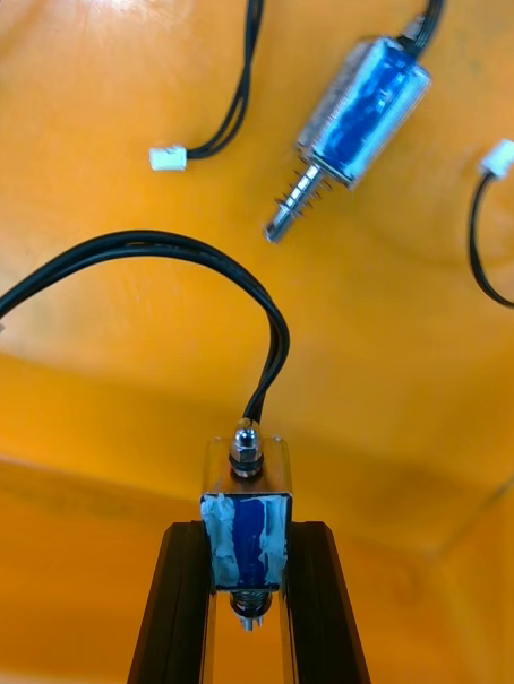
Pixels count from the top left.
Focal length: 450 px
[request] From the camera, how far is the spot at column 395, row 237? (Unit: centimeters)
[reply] 13.1 cm
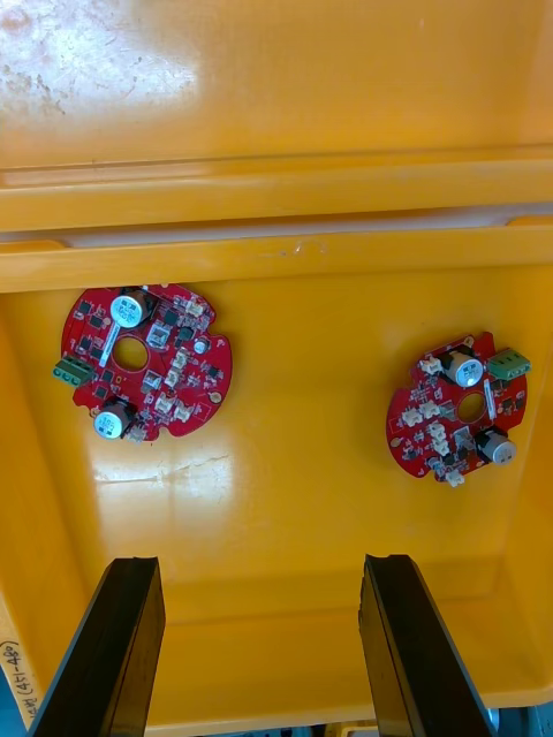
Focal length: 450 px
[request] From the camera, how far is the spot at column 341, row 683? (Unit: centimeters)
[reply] 29.6 cm
